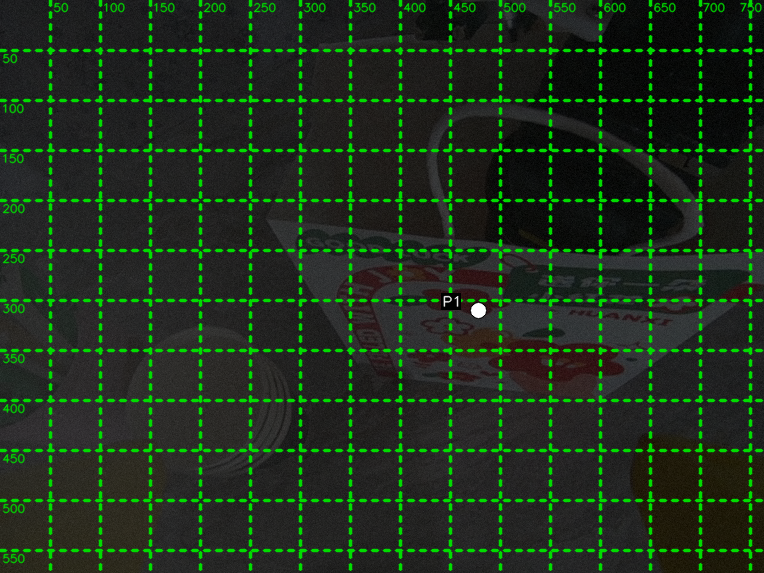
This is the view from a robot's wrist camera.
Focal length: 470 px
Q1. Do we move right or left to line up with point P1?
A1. right

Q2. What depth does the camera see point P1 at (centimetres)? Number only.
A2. 26.4

